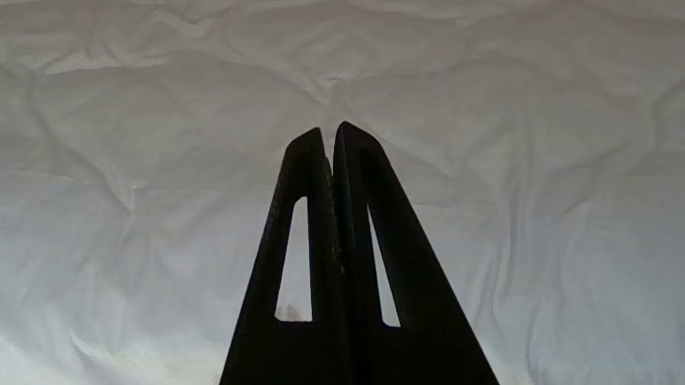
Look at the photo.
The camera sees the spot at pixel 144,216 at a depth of 17 inches.
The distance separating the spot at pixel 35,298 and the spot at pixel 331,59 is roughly 15 inches.
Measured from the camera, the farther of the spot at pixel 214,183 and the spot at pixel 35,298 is the spot at pixel 214,183.
